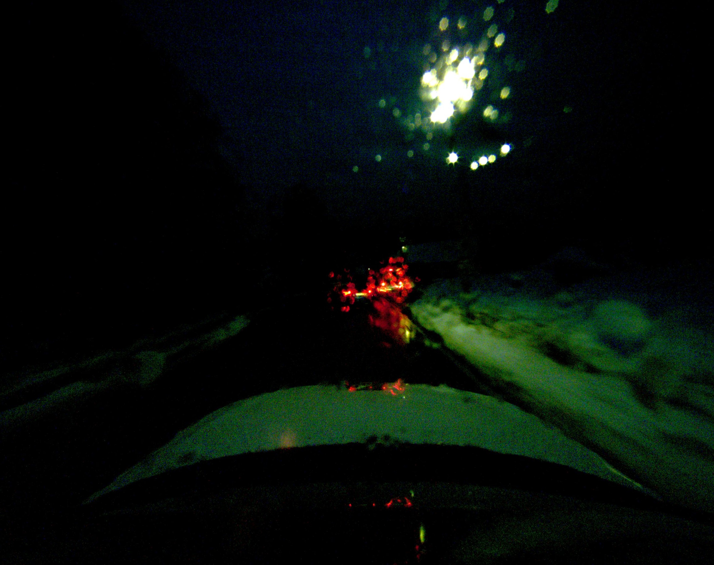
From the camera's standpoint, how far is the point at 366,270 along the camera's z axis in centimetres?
7438

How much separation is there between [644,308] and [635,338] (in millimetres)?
3759

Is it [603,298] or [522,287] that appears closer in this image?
[603,298]

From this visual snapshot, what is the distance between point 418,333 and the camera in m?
7.42

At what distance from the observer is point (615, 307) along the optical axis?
7.92m

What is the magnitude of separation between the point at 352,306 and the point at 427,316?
7375 millimetres

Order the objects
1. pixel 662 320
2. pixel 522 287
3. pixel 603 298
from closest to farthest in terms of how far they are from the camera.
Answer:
1. pixel 662 320
2. pixel 603 298
3. pixel 522 287

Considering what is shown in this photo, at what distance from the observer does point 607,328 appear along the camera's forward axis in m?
5.68

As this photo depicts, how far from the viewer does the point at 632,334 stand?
5.11m

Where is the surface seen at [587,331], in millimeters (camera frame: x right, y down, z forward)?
(4333, 961, 5124)

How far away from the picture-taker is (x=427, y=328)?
799cm

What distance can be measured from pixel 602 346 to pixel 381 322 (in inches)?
260

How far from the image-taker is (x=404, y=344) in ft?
21.4

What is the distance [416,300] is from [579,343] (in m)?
12.9

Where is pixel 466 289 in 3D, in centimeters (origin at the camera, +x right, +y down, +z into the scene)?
(695, 57, 1773)

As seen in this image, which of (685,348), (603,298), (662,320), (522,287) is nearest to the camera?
(685,348)

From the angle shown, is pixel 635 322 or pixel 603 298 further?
pixel 603 298

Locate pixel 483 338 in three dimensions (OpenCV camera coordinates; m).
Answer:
(2.64, 1.22, 5.81)

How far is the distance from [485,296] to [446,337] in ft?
25.2

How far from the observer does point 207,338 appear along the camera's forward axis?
841 centimetres

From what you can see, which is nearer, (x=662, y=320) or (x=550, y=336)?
(x=550, y=336)

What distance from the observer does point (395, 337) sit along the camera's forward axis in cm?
728

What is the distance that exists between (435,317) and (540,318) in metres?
2.95
